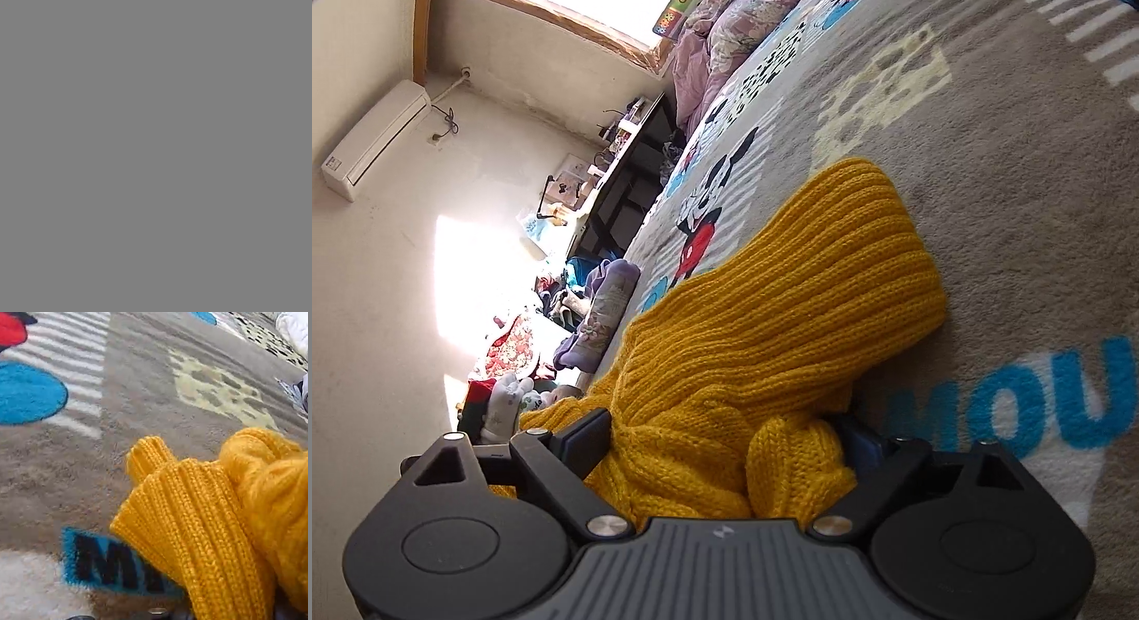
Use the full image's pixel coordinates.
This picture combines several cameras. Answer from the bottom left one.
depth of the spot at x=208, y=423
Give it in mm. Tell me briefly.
The spot at x=208, y=423 lies at roughly 328 mm from the camera.
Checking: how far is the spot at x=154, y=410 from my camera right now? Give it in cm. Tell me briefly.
The distance between the lens and the spot at x=154, y=410 is 29.5 cm.
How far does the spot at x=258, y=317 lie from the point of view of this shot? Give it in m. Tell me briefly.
From the lens, the spot at x=258, y=317 is about 1.093 m away.
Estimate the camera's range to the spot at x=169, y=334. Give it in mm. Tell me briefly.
From the lens, the spot at x=169, y=334 is about 467 mm away.
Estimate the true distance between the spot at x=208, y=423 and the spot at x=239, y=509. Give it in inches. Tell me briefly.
Going straight from the spot at x=208, y=423 to the spot at x=239, y=509 covers 8.6 in.
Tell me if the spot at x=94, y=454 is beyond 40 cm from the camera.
no
